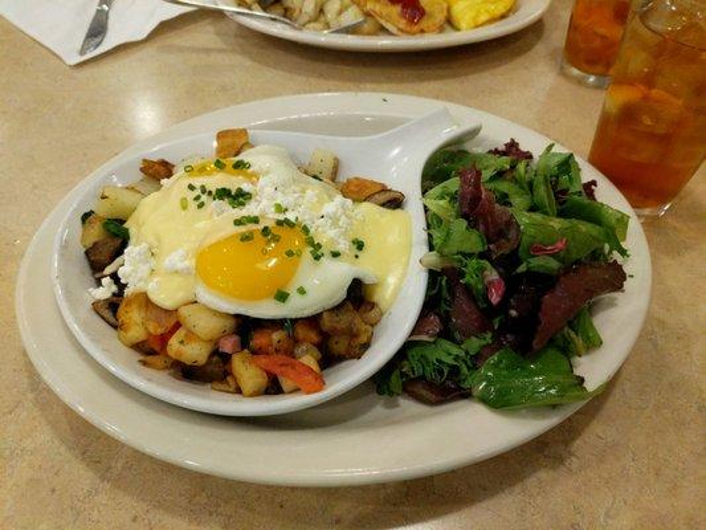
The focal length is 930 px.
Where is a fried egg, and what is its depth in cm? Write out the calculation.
Location: (262, 241)
Edges: (130, 233), (408, 249)
Span in the image = √((408 − 130)² + (249 − 233)²) = 278 px
Real span ≈ 13.7 cm
Depth = focal length × real span / span in the image = 930 × 13.7 / 278 = 45.8 cm
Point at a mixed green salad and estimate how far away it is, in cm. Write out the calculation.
Location: (509, 278)
Edges: (477, 398), (549, 146)
Span in the image = √((549 − 477)² + (398 − 146)²) = 262 px
Real span ≈ 12.5 cm
Depth = focal length × real span / span in the image = 930 × 12.5 / 262 = 44.4 cm
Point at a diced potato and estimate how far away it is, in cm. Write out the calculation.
Location: (205, 321)
Edges: (176, 312), (235, 330)
Span in the image = √((235 − 176)² + (330 − 312)²) = 62 px
Real span ≈ 2.8 cm
Depth = focal length × real span / span in the image = 930 × 2.8 / 62 = 42.0 cm
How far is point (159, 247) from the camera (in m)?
0.458
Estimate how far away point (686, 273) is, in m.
0.525
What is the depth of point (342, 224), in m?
0.465
